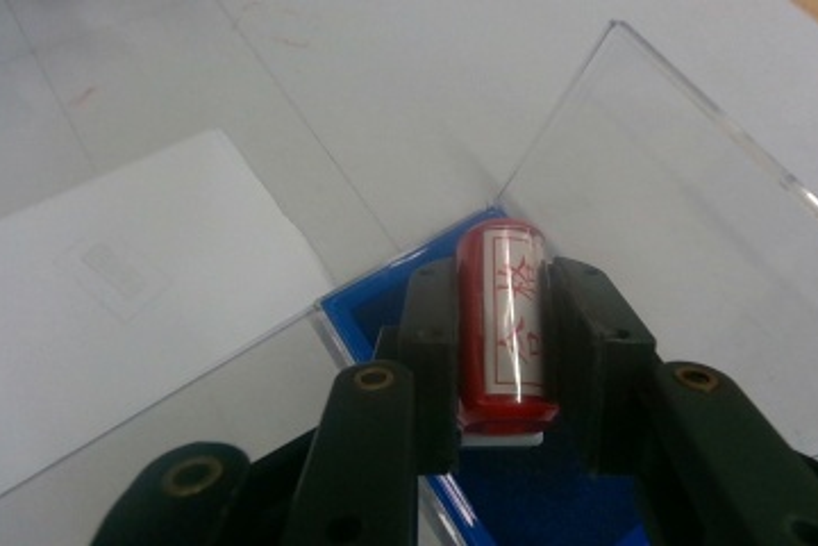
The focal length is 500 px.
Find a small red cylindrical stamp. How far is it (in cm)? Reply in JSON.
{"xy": [505, 406], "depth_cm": 8.5}
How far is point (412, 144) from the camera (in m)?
0.239
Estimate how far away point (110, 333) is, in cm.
18.7
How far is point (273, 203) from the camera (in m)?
0.217
